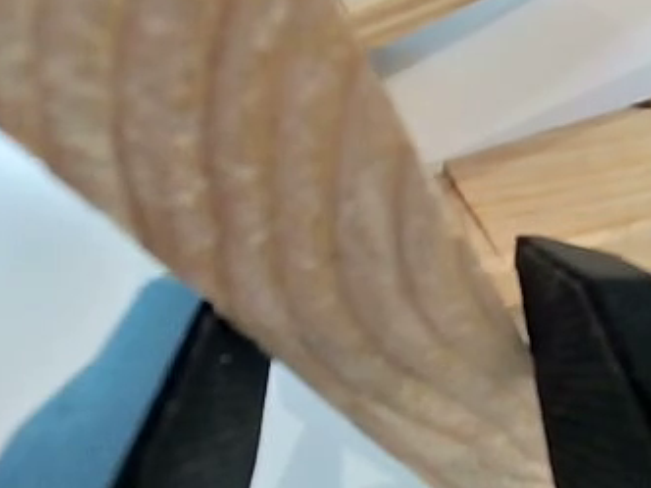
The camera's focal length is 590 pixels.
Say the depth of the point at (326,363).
Roughly 7.6 cm.
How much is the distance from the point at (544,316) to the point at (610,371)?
Approximately 1.8 cm.
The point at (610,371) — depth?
6.1 cm.
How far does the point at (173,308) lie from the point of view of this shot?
The camera is 7.1 cm from the point at (173,308).
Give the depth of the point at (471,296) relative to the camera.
Estimated at 7.7 cm.
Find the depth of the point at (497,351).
8.4 cm, roughly.
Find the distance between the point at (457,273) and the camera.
It's 7.4 cm away.
